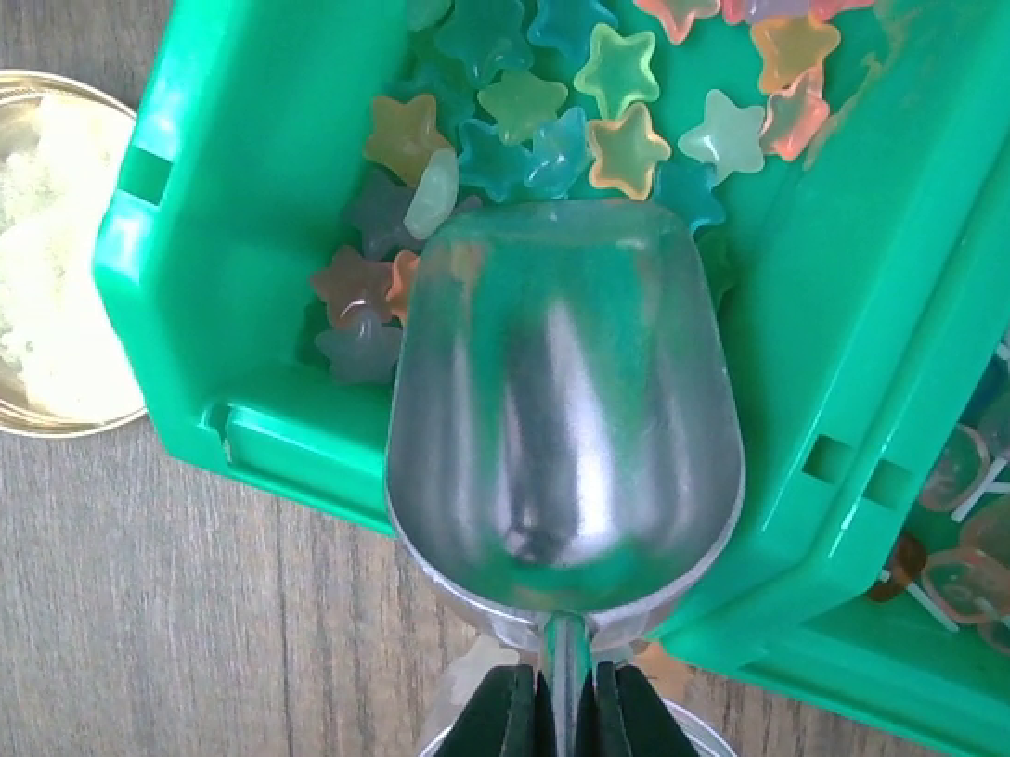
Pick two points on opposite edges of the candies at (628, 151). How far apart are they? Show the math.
Physical span ≈ 1.9 cm
Edge pixels: (591, 151), (671, 151)
Span in the image = 671 - 591 = 80 px
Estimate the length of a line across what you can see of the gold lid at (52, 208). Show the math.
Physical span ≈ 8.7 cm
Edge pixels: (52, 75), (52, 436)
Span in the image = 436 - 75 = 361 px
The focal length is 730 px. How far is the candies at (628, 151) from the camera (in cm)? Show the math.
Distance = focal length · physical span / span in the image = 730 · 1.9 / 80 = 17.3 cm
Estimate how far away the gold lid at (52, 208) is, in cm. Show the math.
Distance = focal length · physical span / span in the image = 730 · 8.7 / 361 = 17.6 cm
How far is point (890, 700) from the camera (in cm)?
16.1
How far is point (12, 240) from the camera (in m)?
0.179
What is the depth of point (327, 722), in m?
0.205
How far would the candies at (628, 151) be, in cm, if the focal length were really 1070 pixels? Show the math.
Distance = focal length · physical span / span in the image = 1070 · 1.9 / 80 = 25.4 cm
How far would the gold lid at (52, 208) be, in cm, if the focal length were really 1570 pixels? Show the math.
Distance = focal length · physical span / span in the image = 1570 · 8.7 / 361 = 37.8 cm
